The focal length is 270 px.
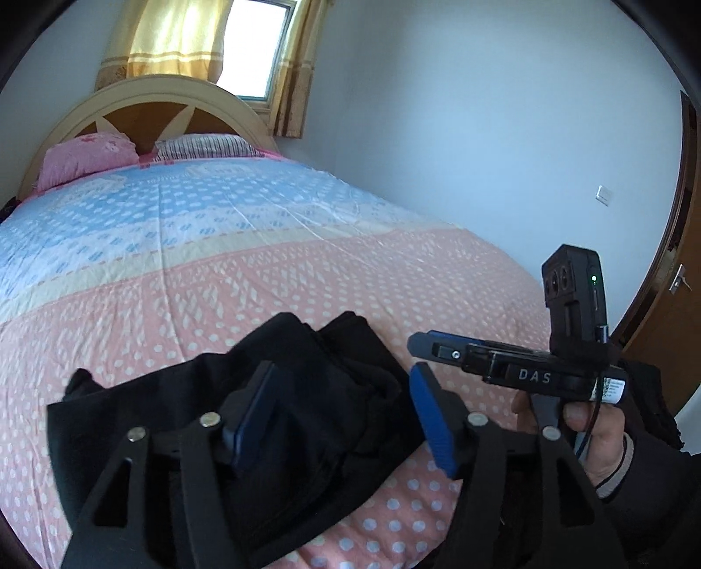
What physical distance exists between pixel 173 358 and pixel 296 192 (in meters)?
0.670

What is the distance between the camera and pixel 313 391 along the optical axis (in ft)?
0.622

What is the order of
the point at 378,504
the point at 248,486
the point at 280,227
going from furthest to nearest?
the point at 280,227
the point at 378,504
the point at 248,486

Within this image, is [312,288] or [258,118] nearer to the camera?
[312,288]

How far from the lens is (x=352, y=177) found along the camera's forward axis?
6.716 feet

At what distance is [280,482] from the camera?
0.439ft

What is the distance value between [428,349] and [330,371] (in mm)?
77

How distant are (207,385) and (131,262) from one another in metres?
0.318

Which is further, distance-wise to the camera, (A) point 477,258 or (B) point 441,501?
(A) point 477,258

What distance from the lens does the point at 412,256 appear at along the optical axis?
0.519 meters

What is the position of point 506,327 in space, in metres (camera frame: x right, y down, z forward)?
(0.266, 0.047, 0.375)

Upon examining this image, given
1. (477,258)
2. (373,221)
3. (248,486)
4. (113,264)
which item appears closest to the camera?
(248,486)

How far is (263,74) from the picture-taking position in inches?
55.44

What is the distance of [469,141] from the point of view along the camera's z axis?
1233 millimetres

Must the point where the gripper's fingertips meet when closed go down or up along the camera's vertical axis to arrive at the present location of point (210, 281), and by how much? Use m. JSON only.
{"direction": "up", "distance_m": 0.059}

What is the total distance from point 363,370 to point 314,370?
0.043 metres

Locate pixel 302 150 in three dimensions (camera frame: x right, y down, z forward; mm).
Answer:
(-315, -1192, 1903)

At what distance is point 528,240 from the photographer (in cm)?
113.2

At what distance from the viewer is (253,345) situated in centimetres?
19.4

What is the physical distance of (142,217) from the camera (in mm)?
461

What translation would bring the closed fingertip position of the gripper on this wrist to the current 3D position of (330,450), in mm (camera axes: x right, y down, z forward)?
(-8, 66, 28)

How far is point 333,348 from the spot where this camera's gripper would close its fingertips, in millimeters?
106

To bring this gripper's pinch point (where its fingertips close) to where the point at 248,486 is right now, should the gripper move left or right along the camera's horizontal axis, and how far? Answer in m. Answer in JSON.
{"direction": "left", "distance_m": 0.057}

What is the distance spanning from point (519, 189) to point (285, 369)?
1471mm

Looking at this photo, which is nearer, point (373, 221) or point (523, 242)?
point (373, 221)

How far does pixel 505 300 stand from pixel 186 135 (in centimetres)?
172.0

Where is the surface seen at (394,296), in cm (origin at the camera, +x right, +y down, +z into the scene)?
(7.3, -0.4, 37.4)
